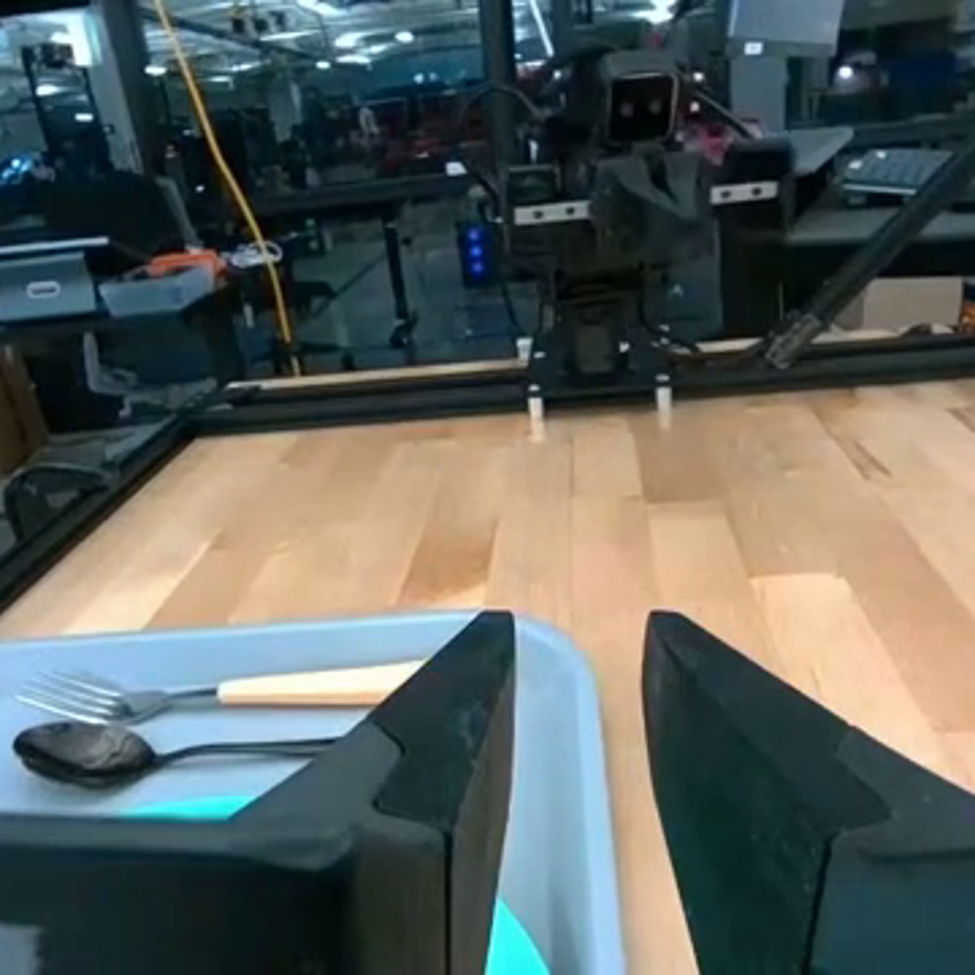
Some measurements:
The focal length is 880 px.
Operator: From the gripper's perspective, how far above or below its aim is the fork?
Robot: 189 mm down.
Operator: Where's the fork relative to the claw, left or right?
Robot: Left.
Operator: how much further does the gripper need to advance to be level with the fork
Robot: 281 mm.
